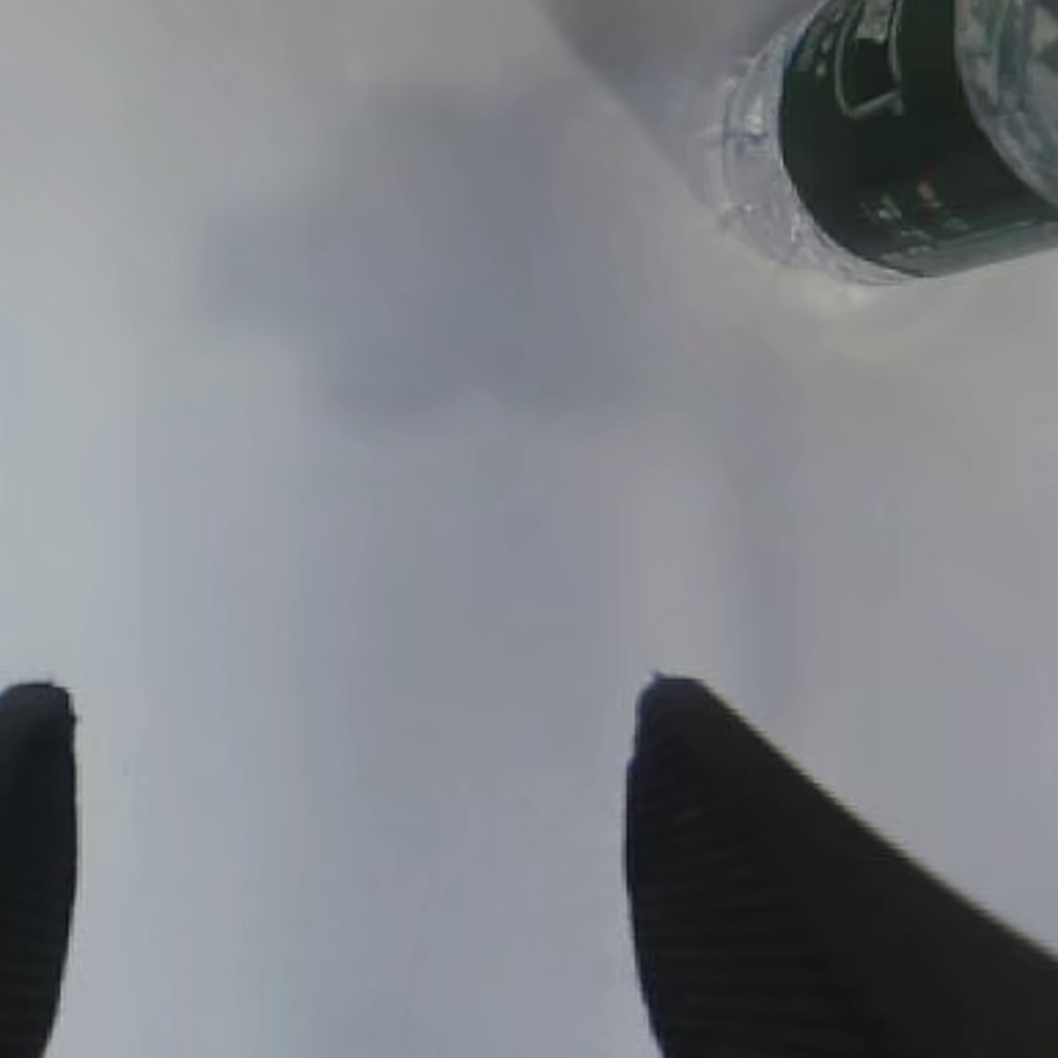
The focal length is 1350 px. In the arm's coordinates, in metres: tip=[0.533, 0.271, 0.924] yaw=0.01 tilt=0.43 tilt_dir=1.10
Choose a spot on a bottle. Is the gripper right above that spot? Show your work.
Bottle: pixel (993, 103)
Going straight down, the gripper lands at: (198, 598)
Offset right in the image ≈ 0.103 m
Offset up in the image ≈ 0.078 m
Image right, in the arm's axes = (cos(yaw), sin(yaw)) = (cos(0.01), sin(0.01)) = (1.000, 0.010)
Image up, in the arm's axes = (-sin(yaw), cos(yaw)) = (-0.010, 1.000)
Move = offset right · image right + offset up · image up = 0.103 · (1.000, 0.010) + 0.078 · (-0.010, 1.000) = (0.102, 0.079) m
Target = tip + move = (0.533, 0.271) + (0.102, 0.079) = (0.635, 0.350) m
Distance to move = √(0.102² + 0.079²) = 0.129 m
Lined up (within 0.02 m)? 0.129 ≥ 0.02, so no
